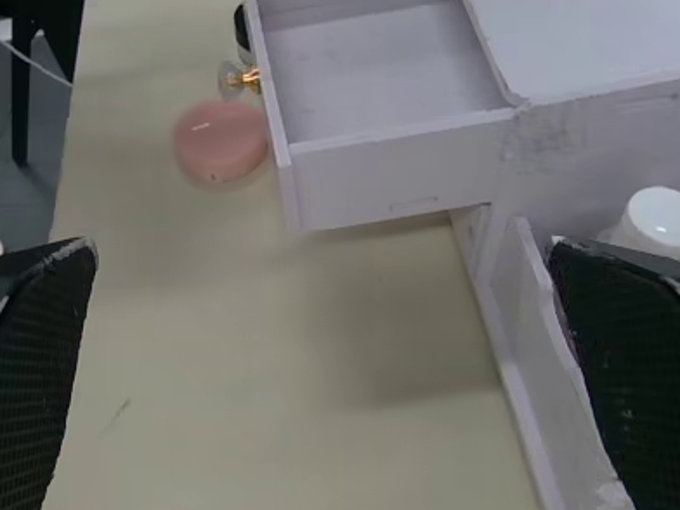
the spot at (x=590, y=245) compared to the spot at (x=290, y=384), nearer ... the spot at (x=590, y=245)
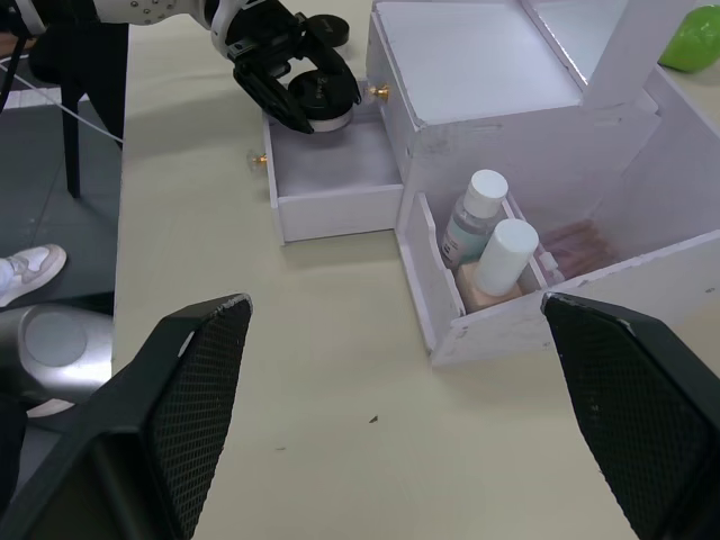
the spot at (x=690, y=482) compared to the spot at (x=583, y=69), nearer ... the spot at (x=690, y=482)
